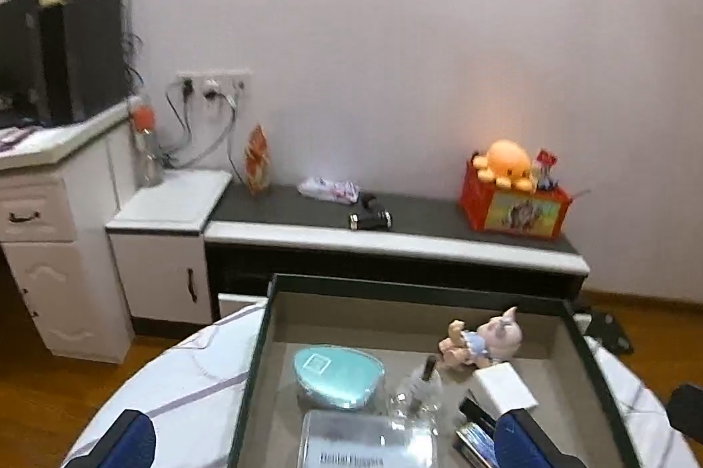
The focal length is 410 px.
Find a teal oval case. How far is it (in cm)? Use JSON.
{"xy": [337, 379], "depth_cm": 29.2}
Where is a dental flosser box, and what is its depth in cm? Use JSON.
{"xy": [364, 463], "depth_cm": 24.0}
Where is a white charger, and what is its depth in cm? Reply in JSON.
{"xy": [503, 389], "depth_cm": 30.2}
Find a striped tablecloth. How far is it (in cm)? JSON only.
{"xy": [171, 428], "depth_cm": 28.2}
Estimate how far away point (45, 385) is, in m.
1.096
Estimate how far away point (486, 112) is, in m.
1.187
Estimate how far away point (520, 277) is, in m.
1.137
